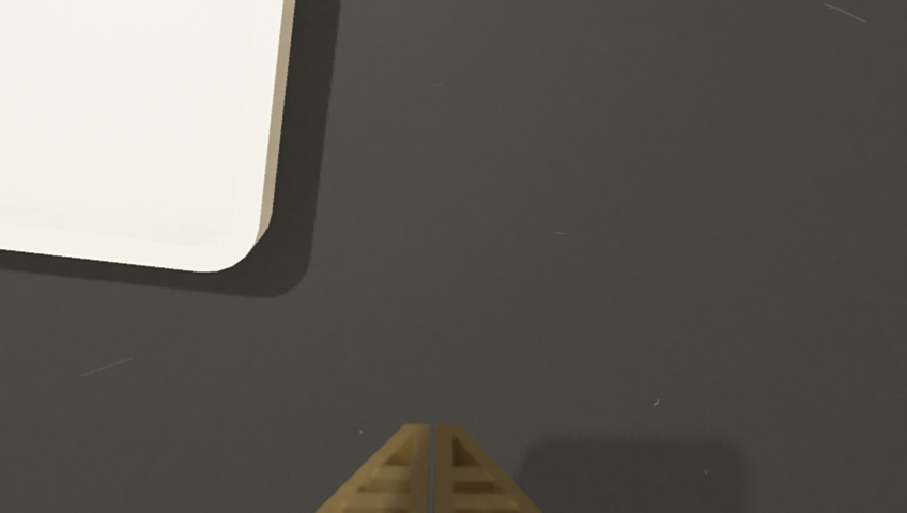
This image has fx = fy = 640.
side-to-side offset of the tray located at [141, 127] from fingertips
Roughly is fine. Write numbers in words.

left ninety-nine millimetres

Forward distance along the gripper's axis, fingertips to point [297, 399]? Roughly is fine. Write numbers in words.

one hundred eleven millimetres

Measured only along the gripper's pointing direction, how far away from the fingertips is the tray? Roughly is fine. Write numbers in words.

one hundred twenty-nine millimetres

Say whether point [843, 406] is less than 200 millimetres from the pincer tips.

no

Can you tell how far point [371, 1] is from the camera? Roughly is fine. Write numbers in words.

two hundred twenty millimetres

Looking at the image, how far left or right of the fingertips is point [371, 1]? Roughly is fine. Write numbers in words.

left twenty-three millimetres

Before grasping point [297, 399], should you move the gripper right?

no

